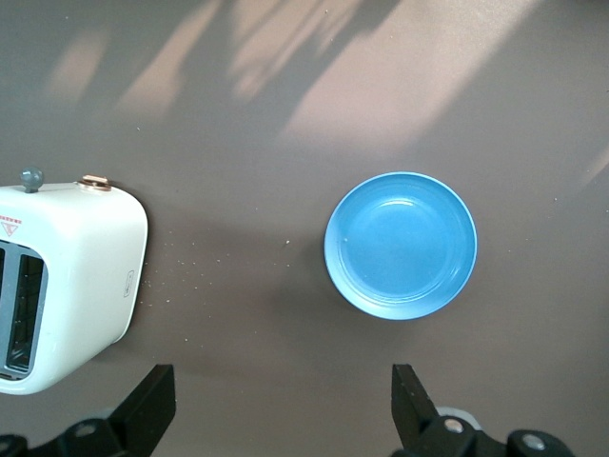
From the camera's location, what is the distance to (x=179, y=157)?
20.09 inches

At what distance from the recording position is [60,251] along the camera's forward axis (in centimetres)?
36.8

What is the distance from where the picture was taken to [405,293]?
510mm

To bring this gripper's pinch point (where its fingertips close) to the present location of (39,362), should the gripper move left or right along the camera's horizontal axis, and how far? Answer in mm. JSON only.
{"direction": "left", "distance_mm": 272}

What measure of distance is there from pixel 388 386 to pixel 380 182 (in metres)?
0.30

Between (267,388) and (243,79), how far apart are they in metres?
0.45

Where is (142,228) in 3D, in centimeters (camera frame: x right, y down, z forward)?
(-22.5, -0.5, 49.9)

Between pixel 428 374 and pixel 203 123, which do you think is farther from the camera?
pixel 428 374

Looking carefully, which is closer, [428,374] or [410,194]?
[410,194]

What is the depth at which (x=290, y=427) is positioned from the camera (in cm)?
56.1

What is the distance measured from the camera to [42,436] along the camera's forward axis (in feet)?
1.93

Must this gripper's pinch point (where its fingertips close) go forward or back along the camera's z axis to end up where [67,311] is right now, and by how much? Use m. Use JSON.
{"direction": "forward", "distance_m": 0.220}

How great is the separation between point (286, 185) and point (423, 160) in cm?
18.8

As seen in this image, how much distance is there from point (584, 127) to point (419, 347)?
368 millimetres

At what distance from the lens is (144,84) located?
498 mm

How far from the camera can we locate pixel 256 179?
509 millimetres

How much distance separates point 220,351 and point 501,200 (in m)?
0.45

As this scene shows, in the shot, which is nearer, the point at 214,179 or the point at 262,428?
the point at 214,179

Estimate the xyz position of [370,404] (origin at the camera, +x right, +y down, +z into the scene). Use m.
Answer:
(0.094, 0.256, 0.548)

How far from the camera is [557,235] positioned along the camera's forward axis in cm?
49.8

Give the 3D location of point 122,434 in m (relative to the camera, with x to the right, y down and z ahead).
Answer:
(-0.056, 0.062, 0.111)

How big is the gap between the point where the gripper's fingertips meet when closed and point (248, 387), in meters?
0.43

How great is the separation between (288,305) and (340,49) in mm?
355

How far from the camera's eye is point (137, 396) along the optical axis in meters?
0.12

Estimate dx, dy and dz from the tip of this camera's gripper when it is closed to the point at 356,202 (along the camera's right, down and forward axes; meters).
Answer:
(0.075, -0.102, 0.327)
